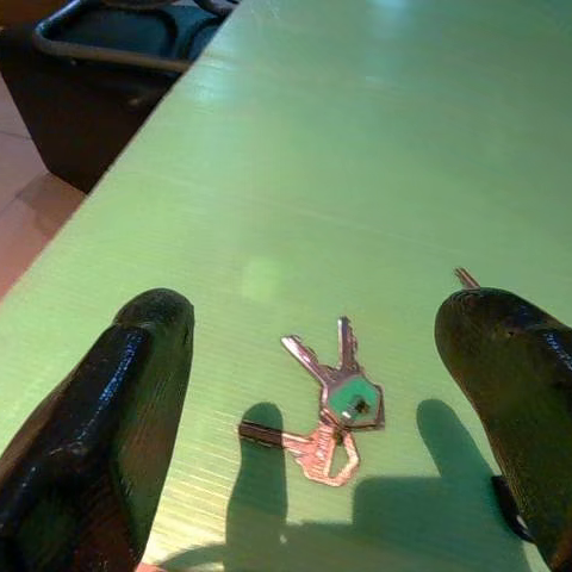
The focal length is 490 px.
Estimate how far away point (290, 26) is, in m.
0.368
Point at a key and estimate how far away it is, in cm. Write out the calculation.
Position in the image: (311, 452)
Edges: (247, 420), (357, 467)
Span in the image = √((357 − 247)² + (467 − 420)²) = 120 px
Real span ≈ 4.2 cm
Distance from the camera = focal length × real span / span in the image = 490 × 4.2 / 120 = 17.1 cm
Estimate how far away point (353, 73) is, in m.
0.332
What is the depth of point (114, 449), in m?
0.061
